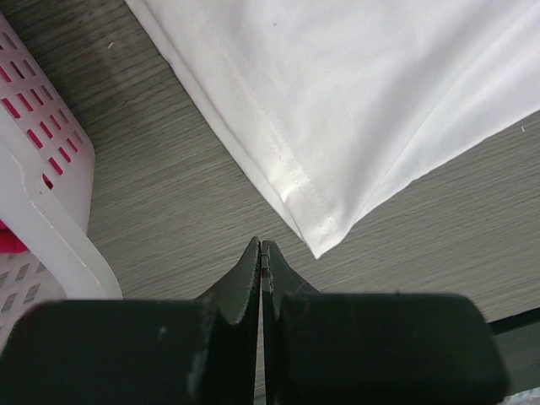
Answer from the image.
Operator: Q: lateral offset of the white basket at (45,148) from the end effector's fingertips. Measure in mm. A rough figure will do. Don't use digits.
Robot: Left seventy-four millimetres.
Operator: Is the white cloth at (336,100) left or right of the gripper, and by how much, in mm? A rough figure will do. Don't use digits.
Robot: Right thirty-eight millimetres.
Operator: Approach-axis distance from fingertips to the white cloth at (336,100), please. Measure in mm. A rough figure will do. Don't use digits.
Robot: Sixty-eight millimetres.
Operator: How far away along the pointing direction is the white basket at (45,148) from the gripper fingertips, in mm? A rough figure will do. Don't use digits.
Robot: Six millimetres.
